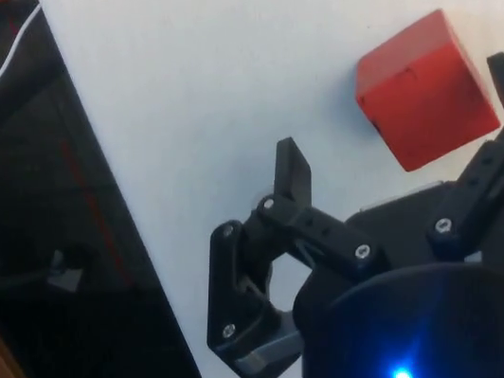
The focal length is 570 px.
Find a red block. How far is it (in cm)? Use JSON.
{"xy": [426, 90], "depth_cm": 25.4}
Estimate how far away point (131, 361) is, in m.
1.409
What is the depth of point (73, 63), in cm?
32.5
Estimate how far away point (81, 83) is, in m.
0.332
